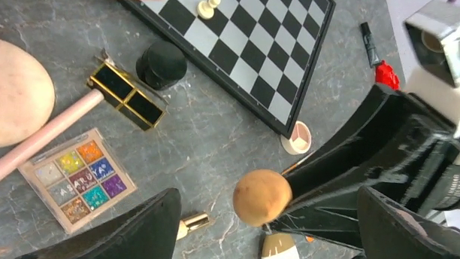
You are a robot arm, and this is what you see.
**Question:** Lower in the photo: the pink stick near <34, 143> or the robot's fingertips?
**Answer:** the robot's fingertips

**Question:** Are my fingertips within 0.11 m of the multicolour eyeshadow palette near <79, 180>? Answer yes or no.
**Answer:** no

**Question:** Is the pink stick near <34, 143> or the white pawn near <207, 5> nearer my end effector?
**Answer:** pink stick

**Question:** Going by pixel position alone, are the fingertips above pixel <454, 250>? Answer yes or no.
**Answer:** yes

